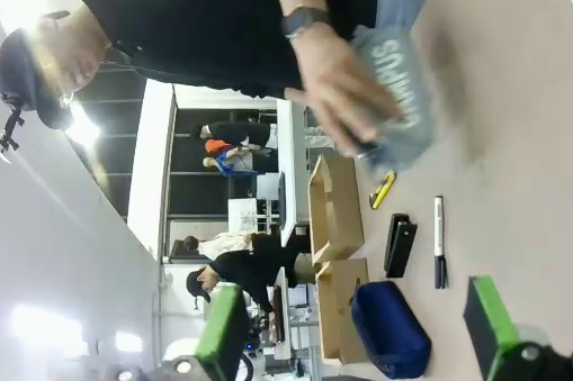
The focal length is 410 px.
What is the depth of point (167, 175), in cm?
553.2
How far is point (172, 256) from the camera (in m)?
5.320
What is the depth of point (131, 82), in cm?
529.8
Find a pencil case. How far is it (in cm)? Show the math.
Position in the image: (391, 327)
Edges: (363, 348), (415, 316)
Size in the image = √((415 - 363)² + (348 - 316)²) = 61 px
Physical size ≈ 10.3 cm
Depth = focal length · physical size / size in the image = 410 · 10.3 / 61 = 69.2 cm
